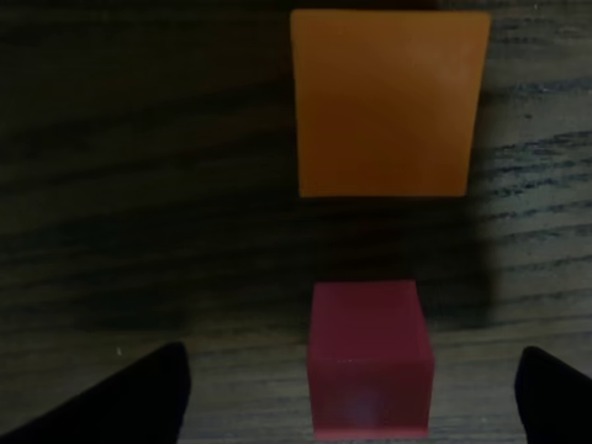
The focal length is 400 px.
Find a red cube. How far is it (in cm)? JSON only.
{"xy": [369, 358], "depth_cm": 7.8}
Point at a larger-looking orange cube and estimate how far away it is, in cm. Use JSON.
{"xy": [386, 101], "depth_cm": 5.7}
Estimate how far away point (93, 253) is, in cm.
9.6
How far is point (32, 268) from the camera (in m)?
0.10
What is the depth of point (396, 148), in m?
0.06
